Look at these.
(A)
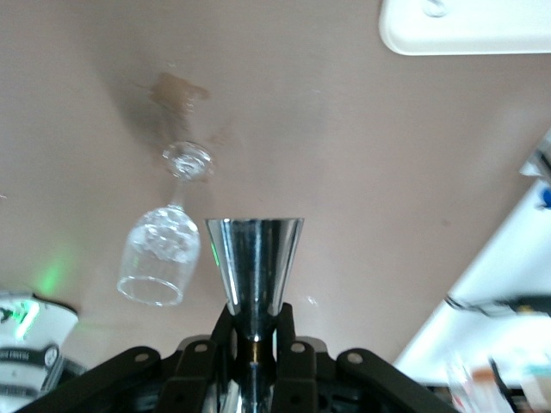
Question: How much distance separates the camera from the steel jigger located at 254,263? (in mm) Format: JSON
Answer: {"estimate_mm": 124}

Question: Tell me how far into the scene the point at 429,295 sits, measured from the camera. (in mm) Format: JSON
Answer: {"estimate_mm": 745}

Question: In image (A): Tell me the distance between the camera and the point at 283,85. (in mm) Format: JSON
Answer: {"estimate_mm": 367}

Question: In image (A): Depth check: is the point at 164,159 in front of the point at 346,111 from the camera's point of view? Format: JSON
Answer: {"estimate": false}

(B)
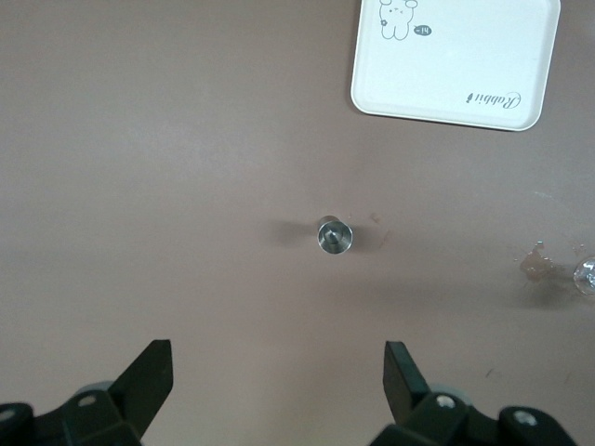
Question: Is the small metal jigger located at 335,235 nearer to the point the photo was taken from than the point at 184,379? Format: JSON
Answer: {"estimate": true}

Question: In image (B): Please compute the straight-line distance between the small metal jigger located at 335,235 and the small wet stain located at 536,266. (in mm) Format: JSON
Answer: {"estimate_mm": 377}

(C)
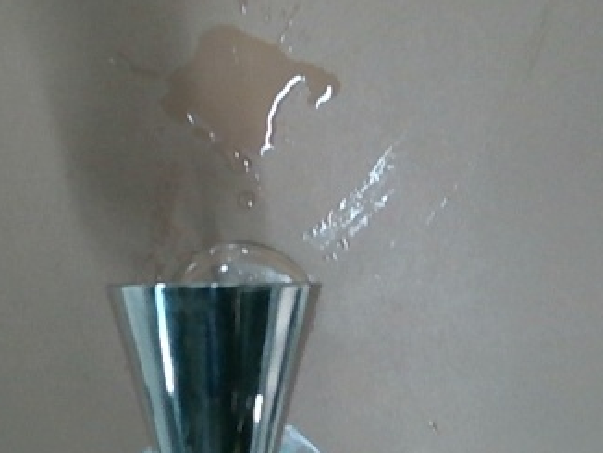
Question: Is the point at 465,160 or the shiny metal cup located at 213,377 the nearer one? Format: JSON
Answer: {"estimate": "shiny metal cup located at 213,377"}

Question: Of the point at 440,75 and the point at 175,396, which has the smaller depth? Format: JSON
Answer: {"estimate": "point at 175,396"}

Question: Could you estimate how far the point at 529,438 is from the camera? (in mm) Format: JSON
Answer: {"estimate_mm": 375}

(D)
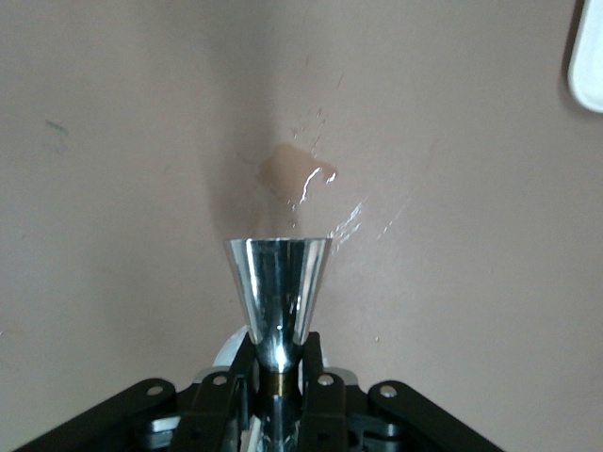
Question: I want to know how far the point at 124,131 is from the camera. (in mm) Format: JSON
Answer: {"estimate_mm": 312}

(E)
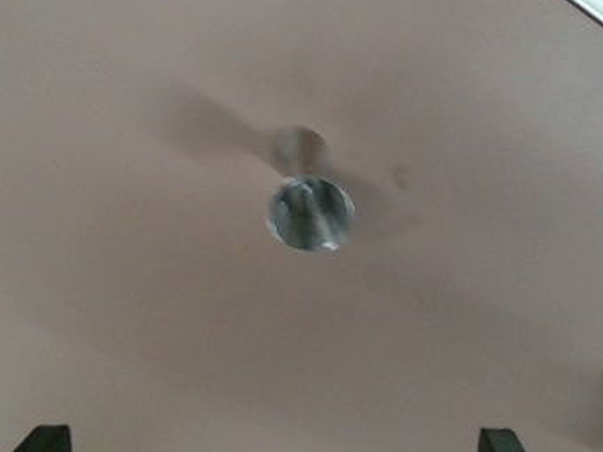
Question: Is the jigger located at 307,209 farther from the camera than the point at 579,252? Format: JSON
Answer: {"estimate": false}

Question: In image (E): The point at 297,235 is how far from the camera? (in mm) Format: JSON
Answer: {"estimate_mm": 404}

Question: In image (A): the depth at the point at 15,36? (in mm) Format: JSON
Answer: {"estimate_mm": 335}

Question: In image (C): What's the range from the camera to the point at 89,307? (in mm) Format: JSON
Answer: {"estimate_mm": 330}

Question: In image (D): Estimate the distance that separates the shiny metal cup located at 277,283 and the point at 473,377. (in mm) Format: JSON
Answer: {"estimate_mm": 370}

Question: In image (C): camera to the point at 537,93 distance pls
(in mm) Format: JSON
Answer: {"estimate_mm": 298}

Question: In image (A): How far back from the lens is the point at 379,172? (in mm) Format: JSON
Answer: {"estimate_mm": 462}

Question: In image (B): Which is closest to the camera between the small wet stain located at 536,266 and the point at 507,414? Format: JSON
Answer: {"estimate": "point at 507,414"}

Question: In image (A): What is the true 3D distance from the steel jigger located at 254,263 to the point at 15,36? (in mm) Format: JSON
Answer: {"estimate_mm": 384}

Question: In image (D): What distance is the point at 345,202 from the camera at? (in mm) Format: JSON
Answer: {"estimate_mm": 329}

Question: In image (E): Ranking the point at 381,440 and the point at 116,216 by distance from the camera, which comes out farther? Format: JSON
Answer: {"estimate": "point at 381,440"}

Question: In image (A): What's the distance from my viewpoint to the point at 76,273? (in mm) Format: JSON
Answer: {"estimate_mm": 720}

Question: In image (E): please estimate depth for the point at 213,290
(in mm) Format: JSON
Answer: {"estimate_mm": 537}

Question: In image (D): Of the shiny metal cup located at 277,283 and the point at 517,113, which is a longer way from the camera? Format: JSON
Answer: {"estimate": "point at 517,113"}

